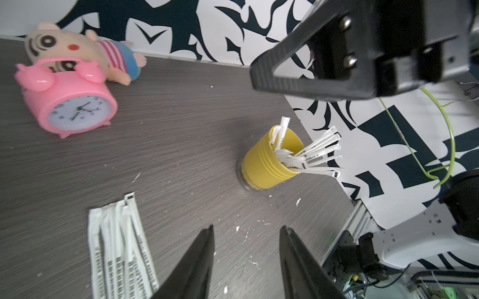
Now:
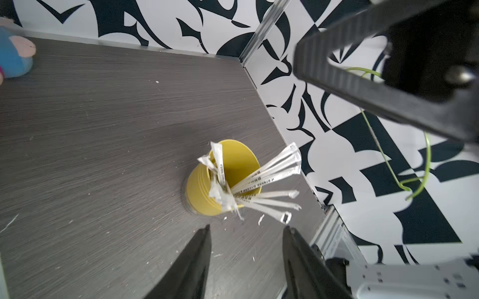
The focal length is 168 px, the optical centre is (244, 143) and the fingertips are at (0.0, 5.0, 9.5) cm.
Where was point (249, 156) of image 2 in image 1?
[295, 140]
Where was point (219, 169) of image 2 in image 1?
[279, 143]
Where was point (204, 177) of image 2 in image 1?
[266, 150]
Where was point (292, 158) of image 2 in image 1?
[333, 138]
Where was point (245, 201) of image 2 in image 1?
[301, 169]
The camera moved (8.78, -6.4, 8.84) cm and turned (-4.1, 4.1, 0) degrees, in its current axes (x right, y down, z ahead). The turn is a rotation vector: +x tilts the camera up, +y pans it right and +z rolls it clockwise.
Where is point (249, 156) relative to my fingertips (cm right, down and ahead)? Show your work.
Same point in image 1: (295, 140)
Lens distortion: small
Without the rotation = (295, 140) rotated by (4.1, -4.1, 0) degrees = (282, 128)
Disparity in x = 282 - 249 = 33 px
Pixels from centre = 282 - 244 = 38 px
Depth = (focal length * move right - pixels from centre * move ahead) / disparity = (168 * 8.78 - 38 * 8.84) / 33 = (1475.04 - 335.92) / 33 = 1139.12 / 33 = 34.5 cm
Right of the camera: about 1.0 cm
Down from the camera: about 2.4 cm
From the fingertips = (right, down, depth) - fingertips = (1.0, 2.4, 34.5) - (0.0, 5.0, 9.5) = (1.0, -2.6, 25.0) cm
Between the fingers? no
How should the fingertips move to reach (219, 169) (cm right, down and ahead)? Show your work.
Same point in image 1: (279, 143)
Lens distortion: small
Without the rotation = (279, 143) rotated by (4.1, -4.1, 0) degrees = (267, 131)
Disparity in x = 267 - 219 = 48 px
Pixels from centre = 267 - 244 = 23 px
Depth = (focal length * move right - pixels from centre * move ahead) / disparity = (168 * 8.78 - 23 * 8.84) / 48 = (1475.04 - 203.32) / 48 = 1271.72 / 48 = 26.5 cm
Right of the camera: about -3.9 cm
Down from the camera: about 3.9 cm
From the fingertips = (right, down, depth) - fingertips = (-3.9, 3.9, 26.5) - (0.0, 5.0, 9.5) = (-3.9, -1.1, 17.0) cm
Between the fingers? no
